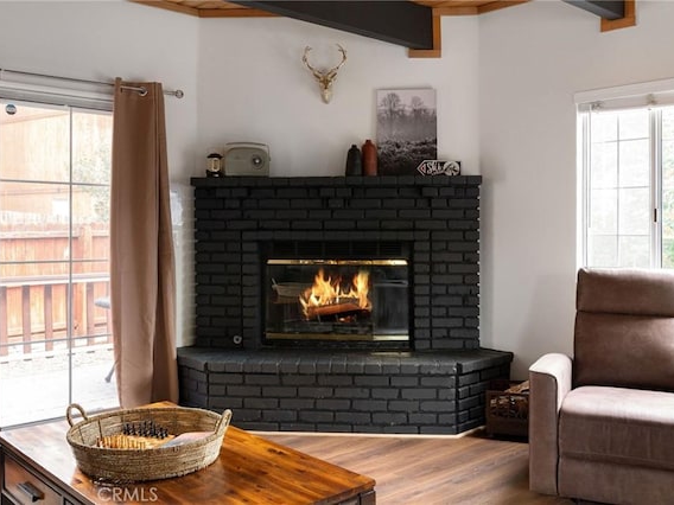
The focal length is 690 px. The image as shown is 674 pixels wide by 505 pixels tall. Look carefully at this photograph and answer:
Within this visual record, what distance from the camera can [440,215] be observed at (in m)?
4.22

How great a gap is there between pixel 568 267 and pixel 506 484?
1.44 m

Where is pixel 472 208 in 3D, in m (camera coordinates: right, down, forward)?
(0.83, -0.27, 4.23)

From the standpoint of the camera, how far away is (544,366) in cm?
303

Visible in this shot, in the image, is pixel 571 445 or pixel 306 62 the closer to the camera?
pixel 571 445

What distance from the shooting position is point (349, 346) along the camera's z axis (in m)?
4.28

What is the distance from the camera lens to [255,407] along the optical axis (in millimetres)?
3917

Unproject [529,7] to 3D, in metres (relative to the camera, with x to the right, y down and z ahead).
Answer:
(1.15, -1.46, 4.13)

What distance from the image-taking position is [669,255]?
12.2 feet

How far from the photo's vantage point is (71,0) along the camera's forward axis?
387 centimetres

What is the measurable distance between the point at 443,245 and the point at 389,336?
650mm

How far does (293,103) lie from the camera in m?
4.35

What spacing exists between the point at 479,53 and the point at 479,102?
0.30 metres

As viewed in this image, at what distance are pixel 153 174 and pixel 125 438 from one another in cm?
212

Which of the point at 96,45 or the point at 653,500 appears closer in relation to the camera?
the point at 653,500

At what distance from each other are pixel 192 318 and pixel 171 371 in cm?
44

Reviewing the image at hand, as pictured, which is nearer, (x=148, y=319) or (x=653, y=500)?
(x=653, y=500)

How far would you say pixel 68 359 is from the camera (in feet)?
13.1

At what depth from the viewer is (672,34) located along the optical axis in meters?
3.59

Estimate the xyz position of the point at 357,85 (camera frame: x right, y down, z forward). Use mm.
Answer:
(130, -1047, 4330)

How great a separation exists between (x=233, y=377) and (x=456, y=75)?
2.29 m
